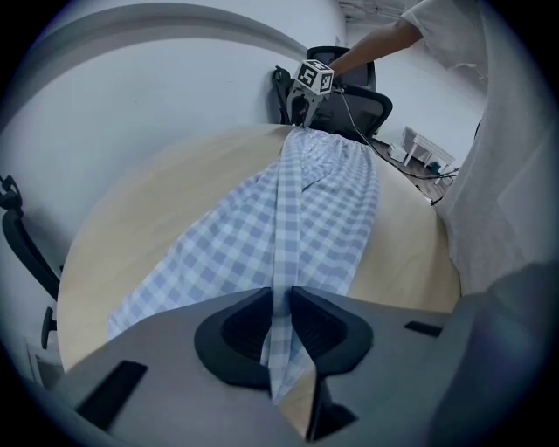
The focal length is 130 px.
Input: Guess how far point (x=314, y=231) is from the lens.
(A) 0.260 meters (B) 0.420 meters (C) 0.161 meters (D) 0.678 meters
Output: (C) 0.161 meters
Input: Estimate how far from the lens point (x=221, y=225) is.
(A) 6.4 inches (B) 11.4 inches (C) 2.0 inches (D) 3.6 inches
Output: (A) 6.4 inches
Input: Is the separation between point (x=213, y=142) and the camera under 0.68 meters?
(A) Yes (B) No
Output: (A) Yes
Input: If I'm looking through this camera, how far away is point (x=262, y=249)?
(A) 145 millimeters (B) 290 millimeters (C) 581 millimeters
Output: (A) 145 millimeters
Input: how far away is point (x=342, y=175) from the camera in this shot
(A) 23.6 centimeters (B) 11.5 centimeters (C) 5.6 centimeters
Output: (A) 23.6 centimeters
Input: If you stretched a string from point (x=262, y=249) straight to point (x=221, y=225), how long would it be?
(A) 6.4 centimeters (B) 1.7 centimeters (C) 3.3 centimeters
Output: (A) 6.4 centimeters
